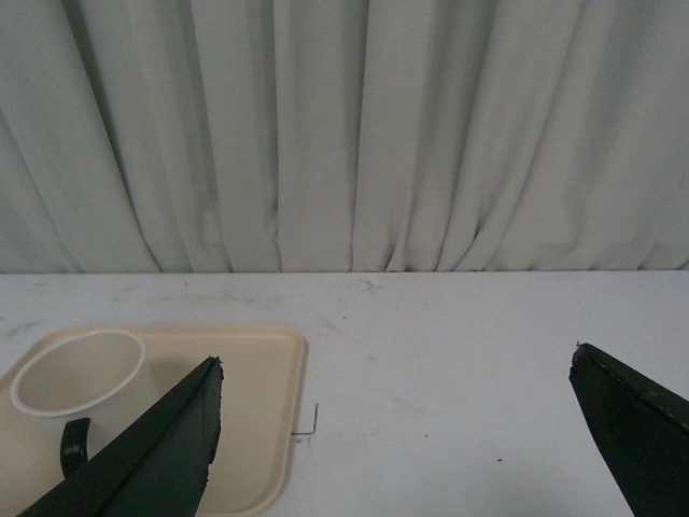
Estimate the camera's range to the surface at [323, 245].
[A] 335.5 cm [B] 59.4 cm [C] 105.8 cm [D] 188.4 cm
[B]
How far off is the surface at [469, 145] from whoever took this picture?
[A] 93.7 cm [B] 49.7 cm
[B]
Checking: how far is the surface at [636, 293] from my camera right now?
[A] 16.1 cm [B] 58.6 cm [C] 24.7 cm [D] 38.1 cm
[B]
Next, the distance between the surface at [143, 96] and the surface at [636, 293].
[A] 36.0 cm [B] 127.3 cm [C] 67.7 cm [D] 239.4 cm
[C]
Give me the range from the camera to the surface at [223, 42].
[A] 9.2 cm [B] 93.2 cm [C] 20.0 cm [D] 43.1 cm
[D]
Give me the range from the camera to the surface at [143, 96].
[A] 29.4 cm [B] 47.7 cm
[B]
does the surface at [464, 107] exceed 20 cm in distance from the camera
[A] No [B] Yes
[B]
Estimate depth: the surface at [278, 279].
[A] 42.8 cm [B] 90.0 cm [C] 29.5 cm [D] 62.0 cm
[D]
